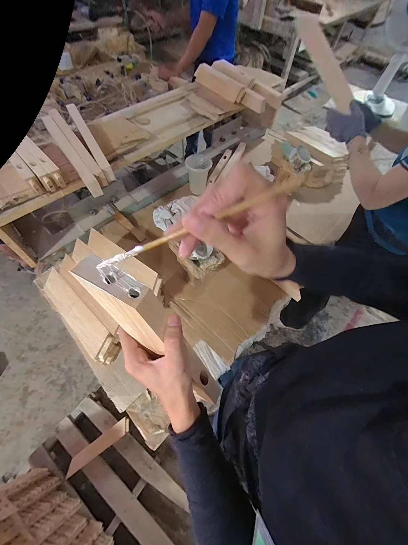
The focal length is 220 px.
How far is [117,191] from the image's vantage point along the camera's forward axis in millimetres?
872

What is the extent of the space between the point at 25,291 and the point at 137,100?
1375mm

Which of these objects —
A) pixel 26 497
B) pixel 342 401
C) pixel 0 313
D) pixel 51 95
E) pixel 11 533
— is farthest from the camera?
pixel 0 313

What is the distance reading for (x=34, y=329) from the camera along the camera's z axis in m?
1.355

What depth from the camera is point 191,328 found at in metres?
0.691

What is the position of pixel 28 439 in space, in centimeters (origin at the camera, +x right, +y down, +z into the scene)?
(-86.9, 82.5, 106.3)

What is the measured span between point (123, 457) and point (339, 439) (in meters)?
1.194

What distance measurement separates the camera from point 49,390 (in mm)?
1164

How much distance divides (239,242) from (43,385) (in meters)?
1.490

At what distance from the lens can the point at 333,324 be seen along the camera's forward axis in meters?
1.432

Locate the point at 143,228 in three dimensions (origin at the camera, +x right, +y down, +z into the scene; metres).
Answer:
(-0.249, -0.181, 0.882)

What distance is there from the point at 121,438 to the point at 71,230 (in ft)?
3.214

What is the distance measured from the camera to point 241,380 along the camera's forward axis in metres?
0.438

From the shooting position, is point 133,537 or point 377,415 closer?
point 377,415

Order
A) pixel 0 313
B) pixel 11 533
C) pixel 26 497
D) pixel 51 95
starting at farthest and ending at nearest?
pixel 0 313 → pixel 51 95 → pixel 26 497 → pixel 11 533

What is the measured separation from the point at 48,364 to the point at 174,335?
1365 mm

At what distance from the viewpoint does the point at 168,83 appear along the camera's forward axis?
1.259 meters

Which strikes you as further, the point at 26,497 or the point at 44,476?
the point at 44,476

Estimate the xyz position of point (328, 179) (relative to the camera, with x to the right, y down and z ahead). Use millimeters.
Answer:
(617, -458, 1068)

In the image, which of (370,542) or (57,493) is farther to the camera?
(57,493)

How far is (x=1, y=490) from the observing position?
70.8 centimetres

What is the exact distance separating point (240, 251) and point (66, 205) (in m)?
1.863

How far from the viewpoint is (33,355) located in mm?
1249
